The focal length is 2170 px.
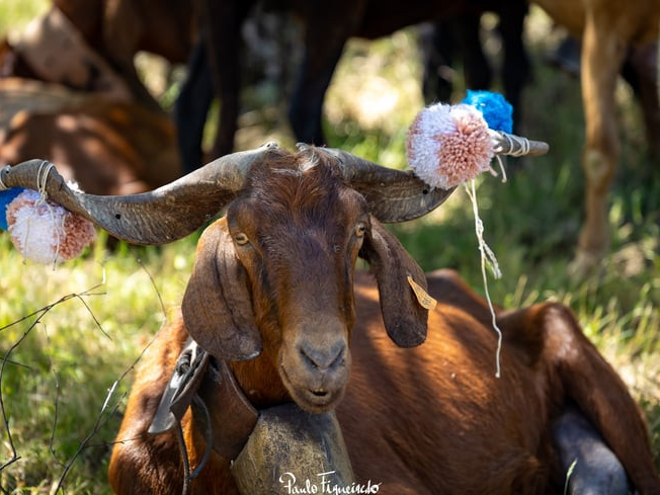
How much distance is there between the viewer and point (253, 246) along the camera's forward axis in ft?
17.2

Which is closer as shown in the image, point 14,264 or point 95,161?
point 14,264

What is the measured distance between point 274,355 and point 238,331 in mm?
107

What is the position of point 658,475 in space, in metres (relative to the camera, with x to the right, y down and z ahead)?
(1.13, 0.78, 7.47)

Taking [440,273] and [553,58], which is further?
[553,58]

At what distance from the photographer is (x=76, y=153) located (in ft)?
44.2

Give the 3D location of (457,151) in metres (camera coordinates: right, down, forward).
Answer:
(0.34, -0.26, 5.83)

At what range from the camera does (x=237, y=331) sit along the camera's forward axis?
5.27 m

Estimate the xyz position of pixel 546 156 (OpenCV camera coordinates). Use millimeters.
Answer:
(1494, -630, 14984)

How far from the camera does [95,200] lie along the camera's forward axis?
566 centimetres

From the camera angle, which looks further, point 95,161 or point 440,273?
point 95,161

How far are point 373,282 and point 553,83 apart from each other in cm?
1039

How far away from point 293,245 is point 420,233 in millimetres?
7393

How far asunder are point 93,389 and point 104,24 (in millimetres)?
7162

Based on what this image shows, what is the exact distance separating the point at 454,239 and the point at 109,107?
3.11 metres

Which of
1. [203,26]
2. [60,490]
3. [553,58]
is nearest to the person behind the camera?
[60,490]

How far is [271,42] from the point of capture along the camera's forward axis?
61.1 feet

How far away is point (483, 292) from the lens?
1073cm

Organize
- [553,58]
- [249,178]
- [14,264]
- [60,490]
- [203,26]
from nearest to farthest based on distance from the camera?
[249,178] → [60,490] → [14,264] → [203,26] → [553,58]

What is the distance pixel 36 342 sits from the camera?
31.6ft

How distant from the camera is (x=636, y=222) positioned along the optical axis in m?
12.7

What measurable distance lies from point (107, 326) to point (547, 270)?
8.59 ft

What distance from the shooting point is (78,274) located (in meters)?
10.8
